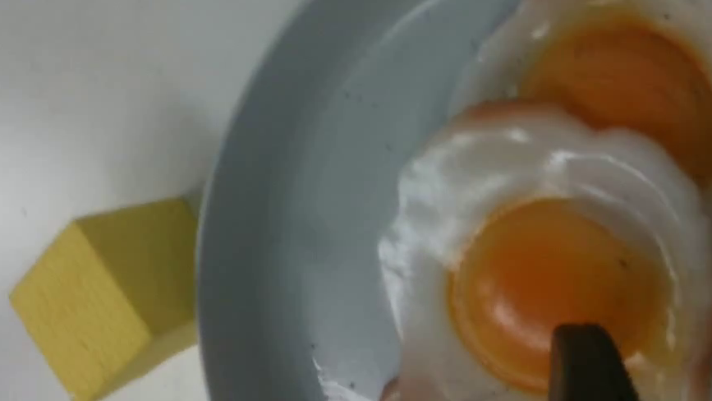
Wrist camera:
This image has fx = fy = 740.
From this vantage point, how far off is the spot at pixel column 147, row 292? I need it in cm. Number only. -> 17.7
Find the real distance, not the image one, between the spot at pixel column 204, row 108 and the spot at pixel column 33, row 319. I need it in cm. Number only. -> 6.7
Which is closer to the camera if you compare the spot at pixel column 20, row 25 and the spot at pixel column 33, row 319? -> spot at pixel column 33, row 319
